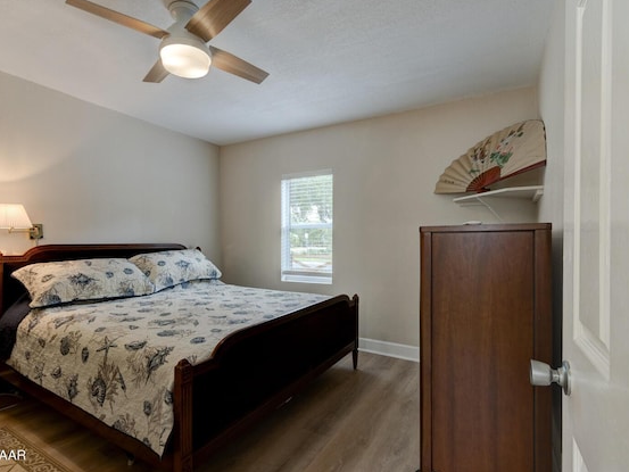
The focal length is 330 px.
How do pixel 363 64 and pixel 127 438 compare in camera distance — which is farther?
pixel 363 64

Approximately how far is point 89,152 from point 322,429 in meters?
3.22

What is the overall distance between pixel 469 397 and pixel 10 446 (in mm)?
2557

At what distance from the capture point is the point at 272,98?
3.11 metres

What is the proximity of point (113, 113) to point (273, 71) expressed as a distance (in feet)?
6.29

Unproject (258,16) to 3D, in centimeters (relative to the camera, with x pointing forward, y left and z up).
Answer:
(196, 33, 130)

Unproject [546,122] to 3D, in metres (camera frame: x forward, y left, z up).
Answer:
(2.24, -1.50, 0.74)

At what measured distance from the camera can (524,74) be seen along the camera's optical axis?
2.74 meters

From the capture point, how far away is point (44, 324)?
2.16 m

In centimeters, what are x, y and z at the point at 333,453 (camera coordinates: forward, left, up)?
(194, -11, -126)

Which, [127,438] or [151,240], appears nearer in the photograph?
[127,438]

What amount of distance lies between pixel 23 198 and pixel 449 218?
150 inches

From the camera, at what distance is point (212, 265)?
3.85 m

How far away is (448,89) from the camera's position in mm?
2978

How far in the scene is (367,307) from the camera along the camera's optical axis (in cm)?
366

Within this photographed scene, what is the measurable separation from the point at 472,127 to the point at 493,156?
21.3 inches

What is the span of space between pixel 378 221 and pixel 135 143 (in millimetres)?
2789

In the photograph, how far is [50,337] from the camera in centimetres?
206

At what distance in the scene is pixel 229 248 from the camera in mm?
4659

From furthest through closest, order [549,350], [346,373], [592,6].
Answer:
1. [346,373]
2. [549,350]
3. [592,6]

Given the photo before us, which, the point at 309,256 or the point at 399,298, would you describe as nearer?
the point at 399,298

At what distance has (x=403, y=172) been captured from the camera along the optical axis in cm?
347

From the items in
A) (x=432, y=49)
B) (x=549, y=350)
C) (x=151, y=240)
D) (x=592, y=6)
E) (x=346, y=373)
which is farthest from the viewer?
(x=151, y=240)
